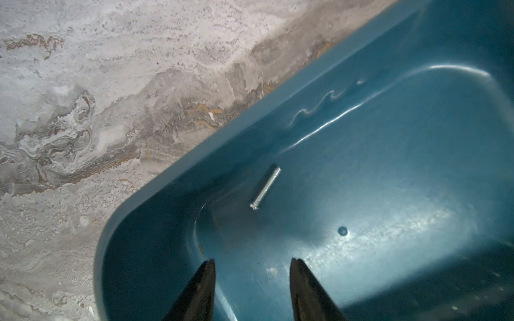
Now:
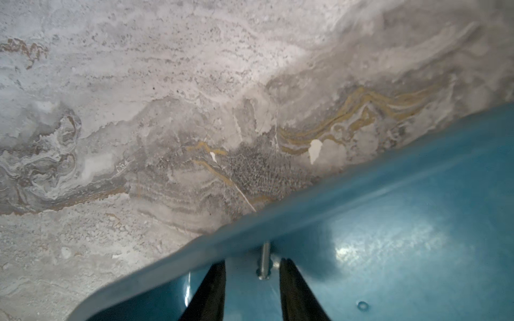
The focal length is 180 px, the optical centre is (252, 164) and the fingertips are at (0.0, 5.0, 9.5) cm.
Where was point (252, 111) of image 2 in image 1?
[242, 73]
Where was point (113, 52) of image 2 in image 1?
[121, 37]
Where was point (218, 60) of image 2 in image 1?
[211, 33]
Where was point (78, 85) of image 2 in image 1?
[91, 68]
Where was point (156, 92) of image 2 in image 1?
[160, 66]
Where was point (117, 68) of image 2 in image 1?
[125, 50]
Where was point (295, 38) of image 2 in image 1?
[272, 9]
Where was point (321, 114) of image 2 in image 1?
[298, 69]
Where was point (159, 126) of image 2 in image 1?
[164, 95]
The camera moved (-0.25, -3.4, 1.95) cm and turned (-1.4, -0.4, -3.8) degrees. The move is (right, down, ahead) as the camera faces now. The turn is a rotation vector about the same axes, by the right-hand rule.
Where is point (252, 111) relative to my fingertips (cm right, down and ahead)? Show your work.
In image 1: (242, 73)
Lens distortion: small, but non-square pixels can throw off triangulation
Estimated depth: about 10.5 cm
Right of the camera: about 0.0 cm
Down from the camera: about -2.8 cm
From the fingertips = (right, down, depth) - fingertips = (0.0, -2.8, 10.5) - (0.0, 5.0, 9.5) = (0.0, -7.8, 1.0) cm
Between the fingers? no
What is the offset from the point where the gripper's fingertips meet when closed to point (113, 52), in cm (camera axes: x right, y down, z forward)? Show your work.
In image 1: (121, 37)
Lens distortion: small, but non-square pixels can throw off triangulation
Estimated depth: about 12.1 cm
Right of the camera: about -9.4 cm
Down from the camera: about -7.0 cm
From the fingertips = (right, down, depth) - fingertips = (-9.4, -7.0, 12.1) - (0.0, 5.0, 9.5) = (-9.4, -12.0, 2.6) cm
Between the fingers? no
